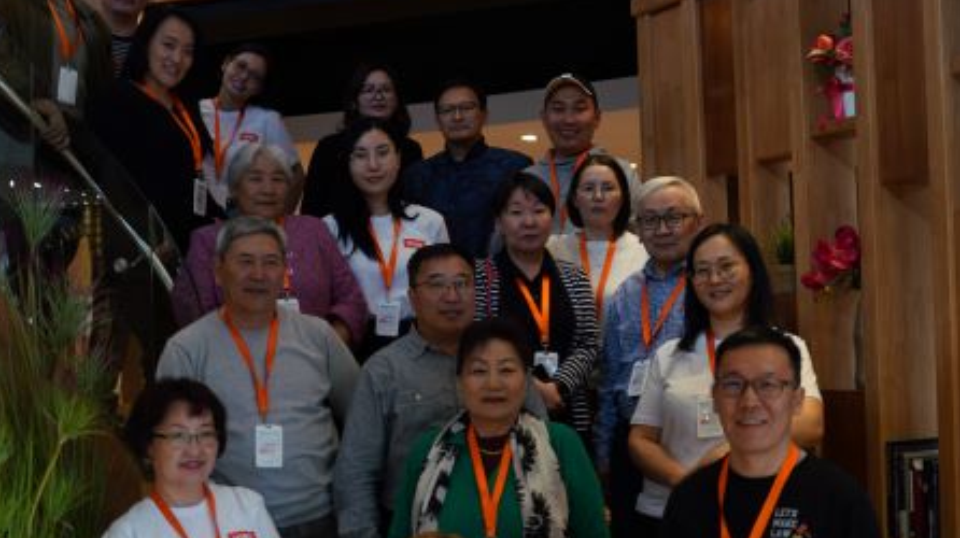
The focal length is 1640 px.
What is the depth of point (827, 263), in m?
5.168
